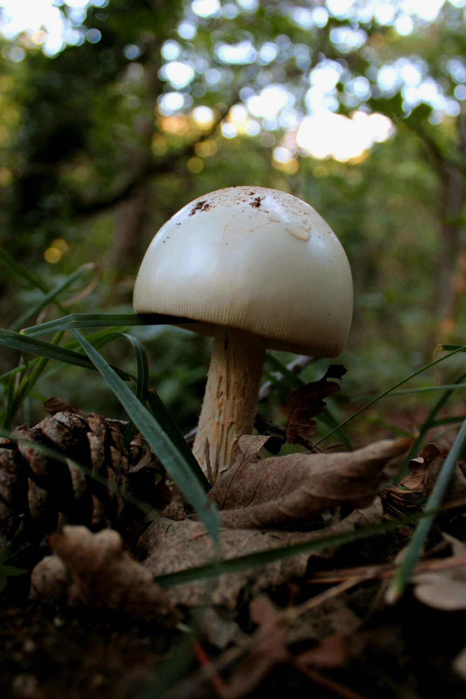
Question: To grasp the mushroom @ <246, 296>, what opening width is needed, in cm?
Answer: approx. 8cm

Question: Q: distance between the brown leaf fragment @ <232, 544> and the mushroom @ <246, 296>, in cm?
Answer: approx. 8cm

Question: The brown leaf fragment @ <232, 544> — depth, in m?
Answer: approx. 0.14m

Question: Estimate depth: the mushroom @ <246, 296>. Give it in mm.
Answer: approx. 177mm

